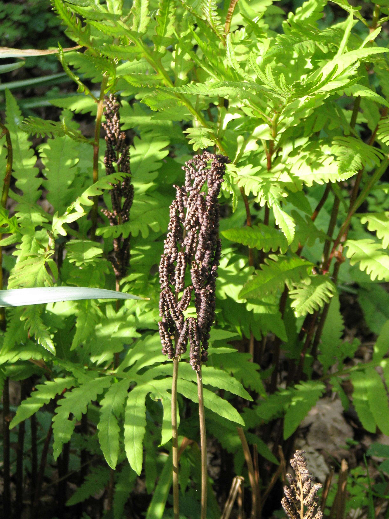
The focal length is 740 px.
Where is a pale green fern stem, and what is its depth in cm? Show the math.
Pixel: (96, 154)
Edges: (92, 239), (104, 75)
Apparent size = √((104 - 92)² + (239 - 75)²) = 164 px
Physical size ≈ 10.3 cm
Depth = focal length × physical size / apparent size = 740 × 10.3 / 164 = 46.5 cm
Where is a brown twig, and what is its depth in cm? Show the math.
Pixel: (277, 344)
Edges: (272, 392), (286, 286)
Apparent size = √((286 - 272)² + (392 - 286)²) = 107 px
Physical size ≈ 7.7 cm
Depth = focal length × physical size / apparent size = 740 × 7.7 / 107 = 53.3 cm
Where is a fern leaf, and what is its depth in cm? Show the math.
Pixel: (22, 153)
Edges: (7, 88), (30, 217)
Apparent size = √((30 - 7)² + (217 - 88)²) = 131 px
Physical size ≈ 8.6 cm
Depth = focal length × physical size / apparent size = 740 × 8.6 / 131 = 48.6 cm
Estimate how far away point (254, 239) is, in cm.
44.9
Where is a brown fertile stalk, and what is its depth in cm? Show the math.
Pixel: (119, 189)
Edges: (111, 94), (117, 288)
Apparent size = √((117 - 111)² + (288 - 94)²) = 194 px
Physical size ≈ 12.2 cm
Depth = focal length × physical size / apparent size = 740 × 12.2 / 194 = 46.5 cm
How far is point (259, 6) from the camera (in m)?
0.465
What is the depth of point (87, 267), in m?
0.462
